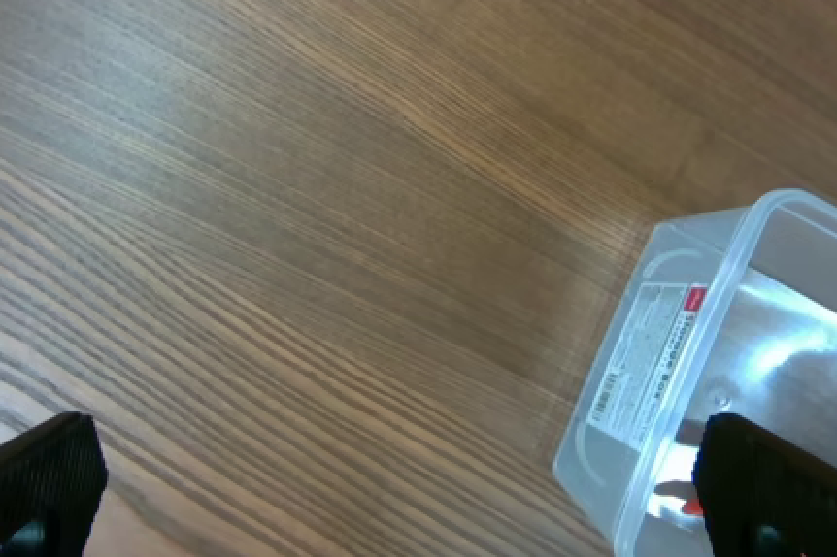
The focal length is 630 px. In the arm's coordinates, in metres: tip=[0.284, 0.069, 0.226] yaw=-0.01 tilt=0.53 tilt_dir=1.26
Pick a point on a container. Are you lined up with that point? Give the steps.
Container: pixel (795, 325)
Spot straight below the gripper: (324, 306)
Offset right in the image ≈ 0.283 m
Offset up in the image ≈ -0.013 m
Image right, in the arm's axes = (cos(yaw), sin(yaw)) = (cos(-0.01), sin(-0.01)) = (1.000, -0.010)
Image up, in the arm's axes = (-sin(yaw), cos(yaw)) = (0.010, 1.000)
Move = offset right × image right + offset up × image up = 0.283 × (1.000, -0.010) + (-0.013) × (0.010, 1.000) = (0.283, -0.016) m
Goal = tip + move = (0.284, 0.069) + (0.283, -0.016) = (0.567, 0.053) m
Distance to move = √(0.283² + (-0.016)²) = 0.283 m
Lined up (within 0.02 m)? 0.283 ≥ 0.02, so no
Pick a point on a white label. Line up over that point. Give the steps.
White label: pixel (661, 319)
Spot straight below the gripper: (324, 306)
Offset right in the image ≈ 0.158 m
Offset up in the image ≈ -0.002 m
Image right, in the arm's axes = (cos(yaw), sin(yaw)) = (cos(-0.01), sin(-0.01)) = (1.000, -0.010)
Image up, in the arm's axes = (-sin(yaw), cos(yaw)) = (0.010, 1.000)
Move = offset right × image right + offset up × image up = 0.158 × (1.000, -0.010) + (-0.002) × (0.010, 1.000) = (0.158, -0.004) m
Goal = tip + move = (0.284, 0.069) + (0.158, -0.004) = (0.442, 0.065) m
Distance to move = √(0.158² + (-0.004)²) = 0.158 m
Already lined up (within 0.02 m)? 0.158 ≥ 0.02, so no
